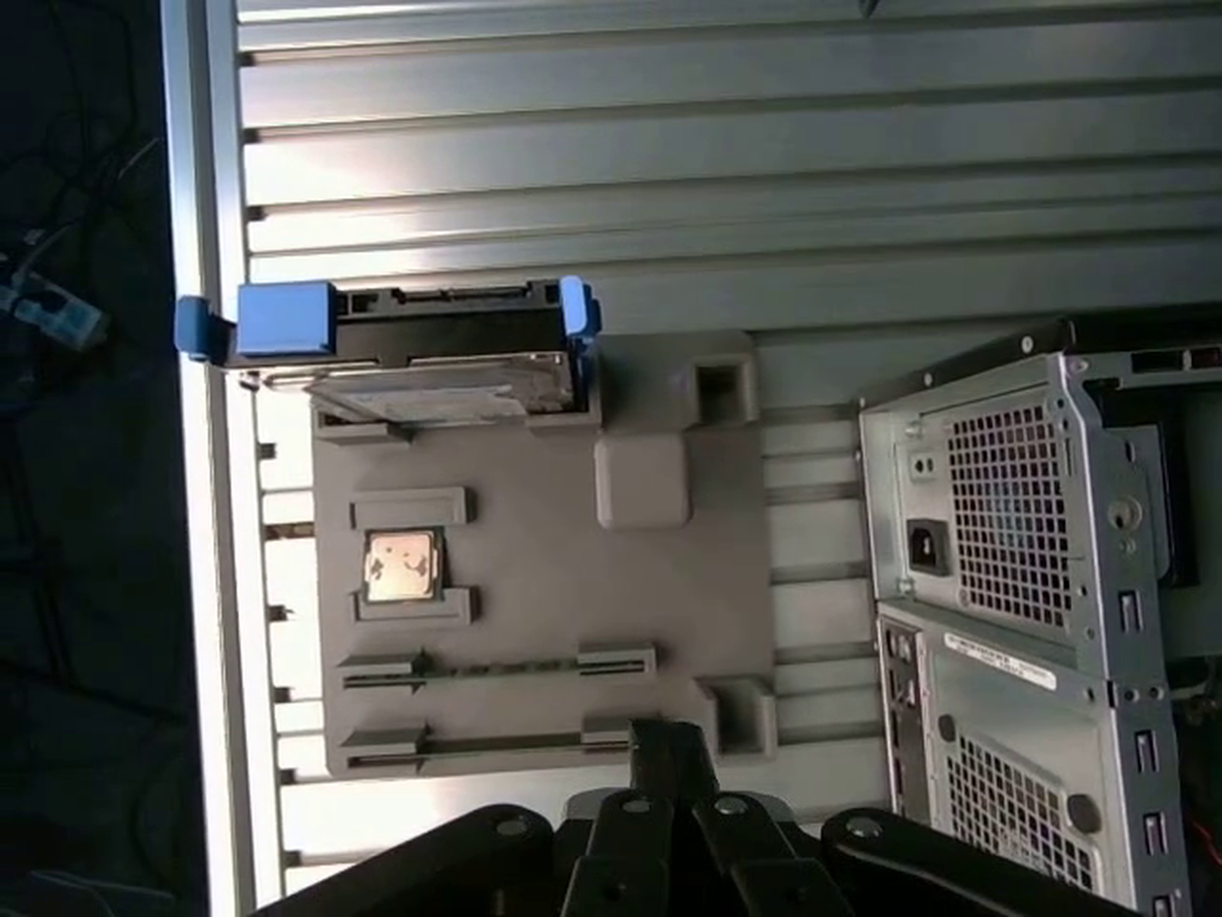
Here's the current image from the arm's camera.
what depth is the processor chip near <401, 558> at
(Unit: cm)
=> 35.5
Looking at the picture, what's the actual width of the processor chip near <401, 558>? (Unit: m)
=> 0.035
